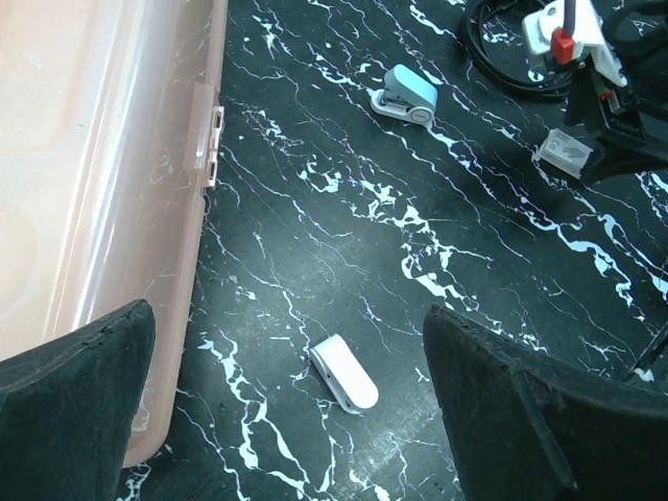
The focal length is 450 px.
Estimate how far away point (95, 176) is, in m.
0.199
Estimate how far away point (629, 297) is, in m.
0.435
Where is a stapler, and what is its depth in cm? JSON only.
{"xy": [405, 101], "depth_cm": 47.1}
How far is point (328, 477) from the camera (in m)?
0.359
